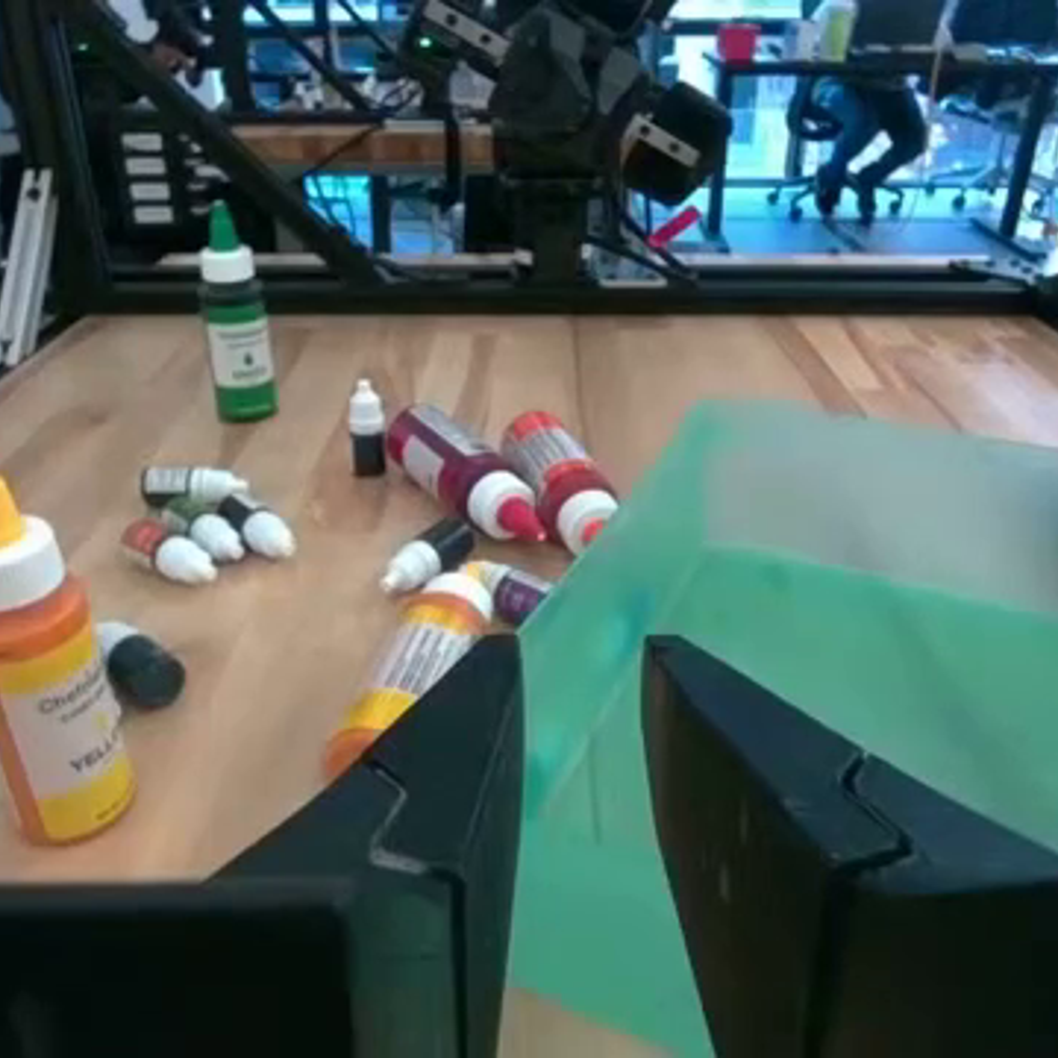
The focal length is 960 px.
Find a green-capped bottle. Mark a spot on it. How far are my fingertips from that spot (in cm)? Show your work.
Where the fingertips would meet: at (602, 689), depth ≈ 10.9 cm
Green-capped bottle: at (242, 318), depth ≈ 52.4 cm
Ahead = object depth - fingertip depth = 52.4 - 10.9 = 41.5 cm
Right of the fingertips ≈ -15.7 cm
Down from the fingertips ≈ -13.2 cm
Total distance = √(ahead² + right² + down²) = √(41.5² + (-15.7)² + (-13.2)²) = 46.3 cm
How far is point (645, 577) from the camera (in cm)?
34.4
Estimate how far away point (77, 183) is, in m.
0.679
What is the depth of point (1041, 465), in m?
0.348
